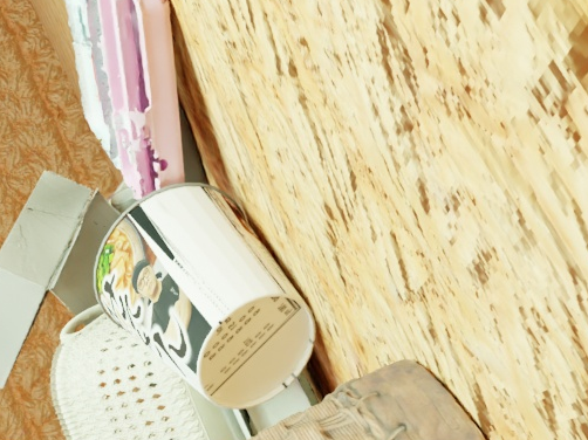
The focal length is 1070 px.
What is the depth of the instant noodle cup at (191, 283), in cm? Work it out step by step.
Opposite edges: (124, 212), (293, 381)
Real size: about 16.1 cm
Size in pixels = sqrt((293 - 124)^2 + (381 - 212)^2) = 239 px
Depth = focal length * real size / size in pixels = 1070 * 16.1 / 239 = 72.1 cm
